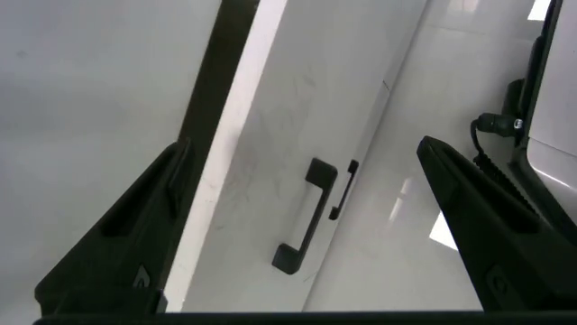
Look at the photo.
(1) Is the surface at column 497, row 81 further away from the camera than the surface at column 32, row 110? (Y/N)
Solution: Y
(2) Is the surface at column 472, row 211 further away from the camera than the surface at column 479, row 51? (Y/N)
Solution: N
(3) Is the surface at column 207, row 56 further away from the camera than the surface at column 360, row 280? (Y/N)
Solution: N
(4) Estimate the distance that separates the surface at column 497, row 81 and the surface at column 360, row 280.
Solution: around 19.1 in
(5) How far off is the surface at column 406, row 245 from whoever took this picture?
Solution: around 24.4 in
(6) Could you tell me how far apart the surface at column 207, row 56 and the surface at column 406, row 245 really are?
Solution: around 22.7 in
